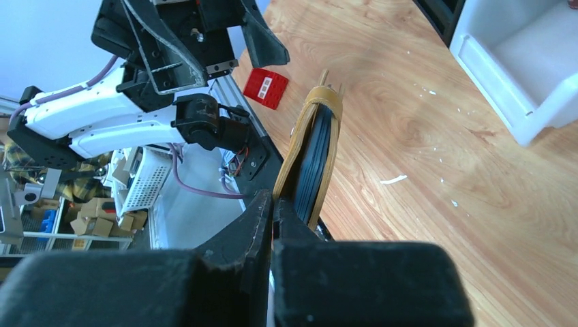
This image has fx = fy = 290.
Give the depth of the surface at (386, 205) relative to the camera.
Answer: 33.5cm
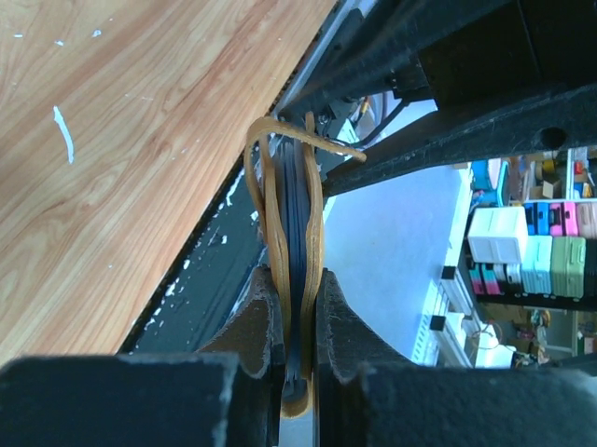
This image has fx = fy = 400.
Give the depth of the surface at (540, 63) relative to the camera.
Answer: 12.1cm
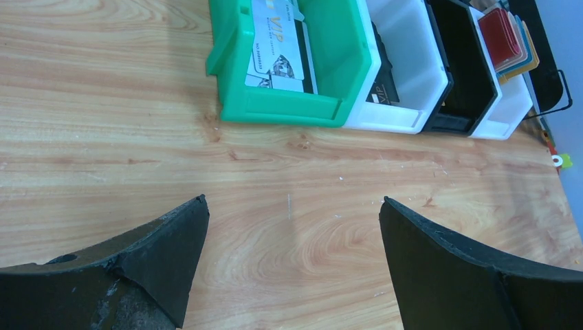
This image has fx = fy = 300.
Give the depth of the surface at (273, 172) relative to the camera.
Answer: 26.6cm
